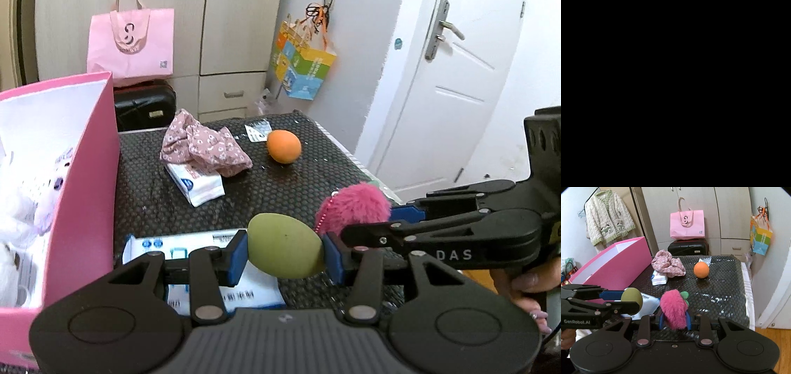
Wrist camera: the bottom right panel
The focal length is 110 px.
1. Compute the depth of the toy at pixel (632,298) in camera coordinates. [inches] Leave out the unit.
6.5
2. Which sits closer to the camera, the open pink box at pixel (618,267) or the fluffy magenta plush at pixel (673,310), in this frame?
fluffy magenta plush
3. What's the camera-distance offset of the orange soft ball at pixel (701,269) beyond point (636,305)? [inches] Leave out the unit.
4.2
